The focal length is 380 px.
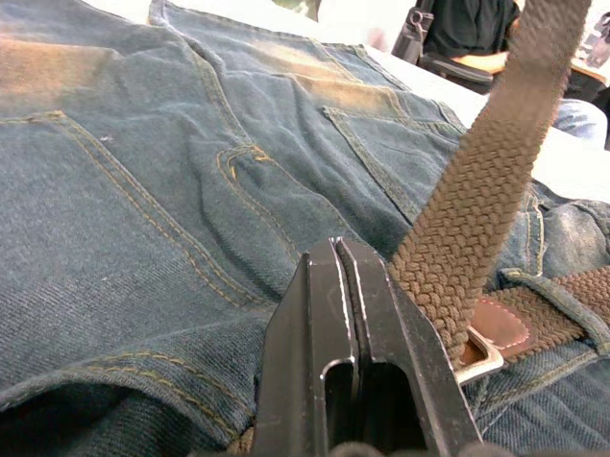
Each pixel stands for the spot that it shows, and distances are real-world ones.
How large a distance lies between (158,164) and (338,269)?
0.151 m

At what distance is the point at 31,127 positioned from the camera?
0.623 ft

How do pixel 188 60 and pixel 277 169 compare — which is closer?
pixel 277 169

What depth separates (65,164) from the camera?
177mm

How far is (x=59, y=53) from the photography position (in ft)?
0.797

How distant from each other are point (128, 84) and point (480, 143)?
0.214m

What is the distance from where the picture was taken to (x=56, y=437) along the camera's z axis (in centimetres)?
8.1

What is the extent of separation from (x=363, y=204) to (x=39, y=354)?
163 millimetres

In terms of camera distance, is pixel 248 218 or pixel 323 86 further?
pixel 323 86

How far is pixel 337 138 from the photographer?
0.281m

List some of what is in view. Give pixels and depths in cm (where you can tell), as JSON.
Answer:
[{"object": "braided belt", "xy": [483, 180], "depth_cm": 12.1}, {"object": "shiny metal buckle", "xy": [481, 353]}]

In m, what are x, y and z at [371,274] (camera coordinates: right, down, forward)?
(0.013, 0.009, 0.075)

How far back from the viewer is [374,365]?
2.30 inches

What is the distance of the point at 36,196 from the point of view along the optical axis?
0.158m

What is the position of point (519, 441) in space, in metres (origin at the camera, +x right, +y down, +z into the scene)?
(0.075, 0.075, 0.132)

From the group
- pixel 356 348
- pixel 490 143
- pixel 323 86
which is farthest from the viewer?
pixel 323 86

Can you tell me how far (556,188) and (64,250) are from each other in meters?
0.414

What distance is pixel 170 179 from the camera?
0.191 meters
